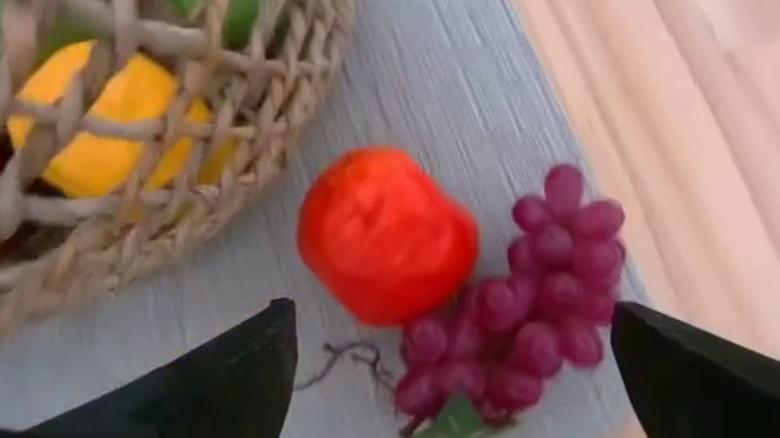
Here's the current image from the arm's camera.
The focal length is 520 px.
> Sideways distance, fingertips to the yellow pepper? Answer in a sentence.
The arm's lateral step to align the jaws with the yellow pepper is 108 millimetres to the left.
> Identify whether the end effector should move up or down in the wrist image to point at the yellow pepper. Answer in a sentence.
To aim directly at the yellow pepper, the end effector must shift, in its own camera frame, up.
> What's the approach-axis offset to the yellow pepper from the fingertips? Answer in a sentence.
Ignoring sideways offset, the yellow pepper is ahead of the fingertips along the gripper's axis by 55 millimetres.
